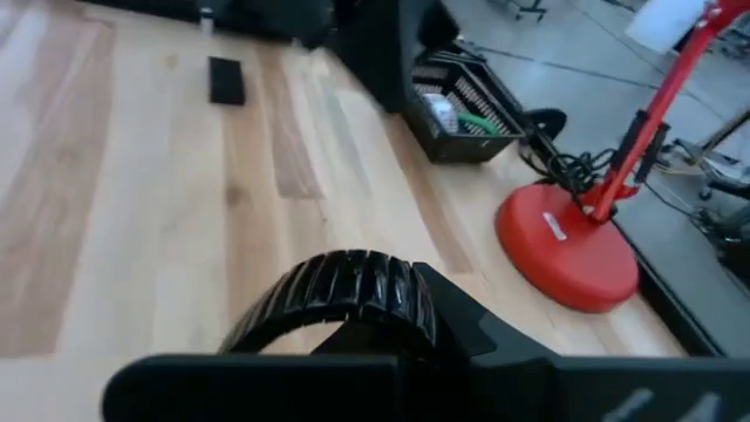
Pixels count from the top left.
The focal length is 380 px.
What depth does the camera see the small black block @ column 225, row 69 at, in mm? roughly 393mm
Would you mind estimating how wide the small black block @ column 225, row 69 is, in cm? roughly 3cm
